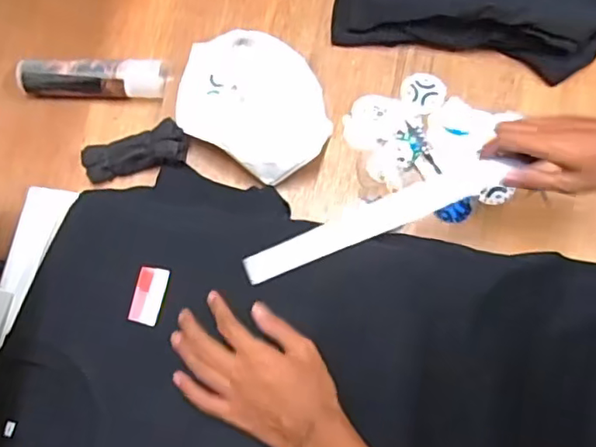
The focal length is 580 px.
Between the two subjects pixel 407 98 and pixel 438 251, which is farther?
pixel 407 98

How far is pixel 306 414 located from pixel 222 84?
1.409ft

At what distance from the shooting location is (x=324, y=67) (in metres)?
0.762

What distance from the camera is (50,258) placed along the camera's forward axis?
569mm

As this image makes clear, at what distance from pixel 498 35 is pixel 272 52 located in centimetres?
28.7

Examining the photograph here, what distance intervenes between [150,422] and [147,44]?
1.607 ft

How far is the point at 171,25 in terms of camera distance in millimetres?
784

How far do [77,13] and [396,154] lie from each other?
0.471m

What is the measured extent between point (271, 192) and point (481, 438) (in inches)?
14.67

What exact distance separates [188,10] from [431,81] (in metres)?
0.345

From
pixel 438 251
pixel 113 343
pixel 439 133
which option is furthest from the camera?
pixel 439 133

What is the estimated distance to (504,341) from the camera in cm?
66.9

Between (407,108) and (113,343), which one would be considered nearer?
(113,343)

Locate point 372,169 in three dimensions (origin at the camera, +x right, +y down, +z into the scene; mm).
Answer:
(92, -67, 714)

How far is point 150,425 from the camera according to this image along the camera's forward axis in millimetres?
564

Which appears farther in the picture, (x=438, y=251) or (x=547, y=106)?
(x=547, y=106)

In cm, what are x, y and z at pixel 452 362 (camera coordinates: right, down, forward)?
(18.1, 16.2, 67.5)

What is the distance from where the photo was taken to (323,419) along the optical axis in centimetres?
49.3

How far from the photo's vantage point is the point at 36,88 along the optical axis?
73.5 centimetres

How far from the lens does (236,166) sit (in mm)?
715

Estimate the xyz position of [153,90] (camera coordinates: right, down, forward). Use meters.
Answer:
(-0.188, -0.173, 0.748)

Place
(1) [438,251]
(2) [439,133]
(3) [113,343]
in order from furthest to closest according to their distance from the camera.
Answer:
(2) [439,133]
(1) [438,251]
(3) [113,343]

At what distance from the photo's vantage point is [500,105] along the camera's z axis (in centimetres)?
76.5
